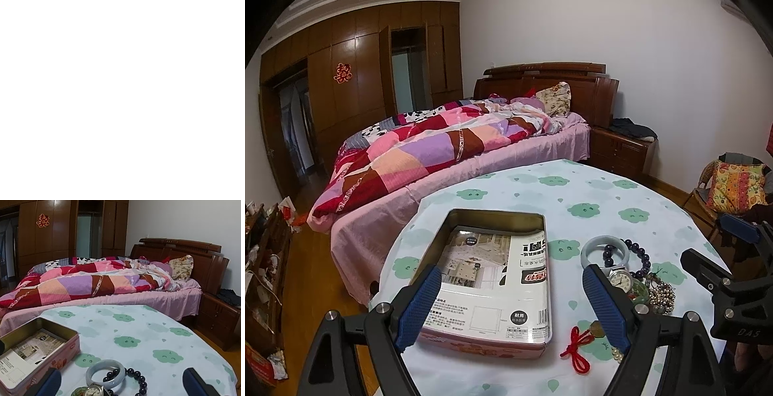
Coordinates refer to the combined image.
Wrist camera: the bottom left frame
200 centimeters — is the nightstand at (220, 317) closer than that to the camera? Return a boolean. true
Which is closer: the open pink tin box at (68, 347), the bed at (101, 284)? the open pink tin box
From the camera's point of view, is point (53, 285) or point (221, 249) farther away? point (221, 249)
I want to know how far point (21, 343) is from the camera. 29.6 centimeters
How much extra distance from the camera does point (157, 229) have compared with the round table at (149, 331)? 214.7 centimeters
